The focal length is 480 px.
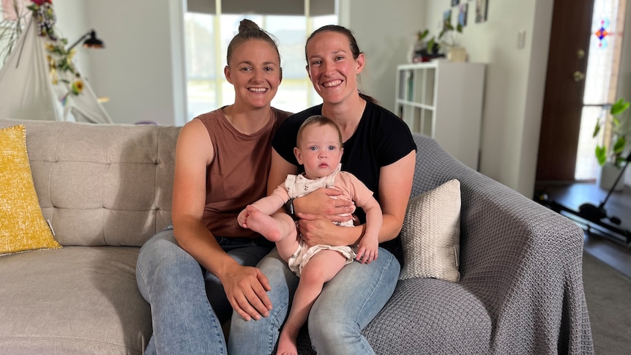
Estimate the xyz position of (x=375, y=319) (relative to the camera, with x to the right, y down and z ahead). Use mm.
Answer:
(149, 354, 1204)

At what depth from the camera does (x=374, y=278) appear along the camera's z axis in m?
1.23

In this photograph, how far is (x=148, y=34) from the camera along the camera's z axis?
5176 millimetres

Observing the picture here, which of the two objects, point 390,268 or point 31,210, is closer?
point 390,268

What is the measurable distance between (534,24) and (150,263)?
315 cm

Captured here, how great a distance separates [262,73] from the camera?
1.42m

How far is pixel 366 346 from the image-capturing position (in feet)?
3.59

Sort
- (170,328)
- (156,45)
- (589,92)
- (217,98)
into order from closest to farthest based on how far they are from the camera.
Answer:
(170,328)
(589,92)
(156,45)
(217,98)

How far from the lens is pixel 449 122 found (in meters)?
4.12

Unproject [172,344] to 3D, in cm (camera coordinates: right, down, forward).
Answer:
(-32, 37, 106)

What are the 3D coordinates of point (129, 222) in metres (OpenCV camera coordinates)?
(-0.64, 0.15, 1.67)

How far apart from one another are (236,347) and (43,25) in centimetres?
251

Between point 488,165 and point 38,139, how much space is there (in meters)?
3.45

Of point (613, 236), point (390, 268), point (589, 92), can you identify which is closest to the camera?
point (390, 268)

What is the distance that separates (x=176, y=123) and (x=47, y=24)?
2.68m

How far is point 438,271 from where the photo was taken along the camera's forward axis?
1.38 meters

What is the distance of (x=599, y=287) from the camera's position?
2.36m

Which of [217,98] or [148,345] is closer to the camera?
[148,345]

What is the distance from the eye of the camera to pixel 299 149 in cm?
134

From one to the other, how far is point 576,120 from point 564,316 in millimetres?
3043

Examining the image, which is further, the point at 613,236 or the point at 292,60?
the point at 292,60

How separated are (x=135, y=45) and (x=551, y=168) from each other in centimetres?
426

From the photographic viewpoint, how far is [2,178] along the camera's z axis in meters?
1.55
